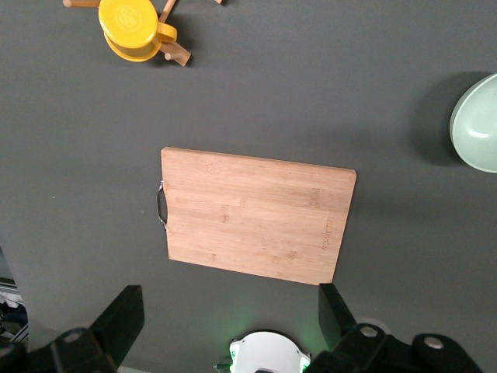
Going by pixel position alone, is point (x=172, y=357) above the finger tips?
No
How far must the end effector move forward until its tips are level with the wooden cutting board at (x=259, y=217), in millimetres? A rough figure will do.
376 mm
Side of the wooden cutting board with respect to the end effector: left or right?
Right
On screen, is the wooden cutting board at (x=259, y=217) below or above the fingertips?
Above
